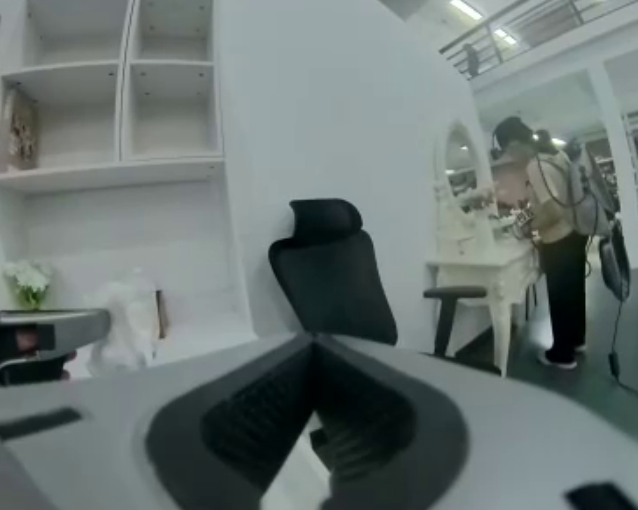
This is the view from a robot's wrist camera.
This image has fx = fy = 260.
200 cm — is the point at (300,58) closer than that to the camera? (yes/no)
Yes
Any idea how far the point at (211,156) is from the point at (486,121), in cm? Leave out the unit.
454.0
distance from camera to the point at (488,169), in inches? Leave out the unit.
67.3
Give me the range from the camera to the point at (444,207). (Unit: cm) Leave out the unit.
143.0
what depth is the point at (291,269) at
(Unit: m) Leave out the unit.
0.897
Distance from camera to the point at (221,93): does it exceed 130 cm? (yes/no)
No
